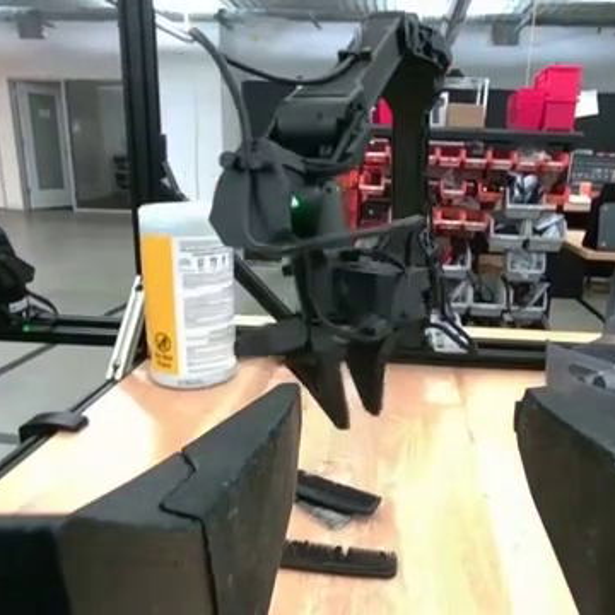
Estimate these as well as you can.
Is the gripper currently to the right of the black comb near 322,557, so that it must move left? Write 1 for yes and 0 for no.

1

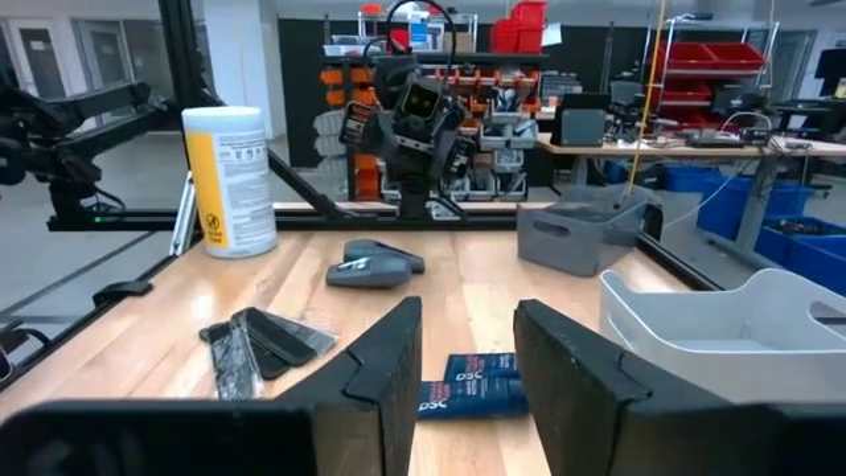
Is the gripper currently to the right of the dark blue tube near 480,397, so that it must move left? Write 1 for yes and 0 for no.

0

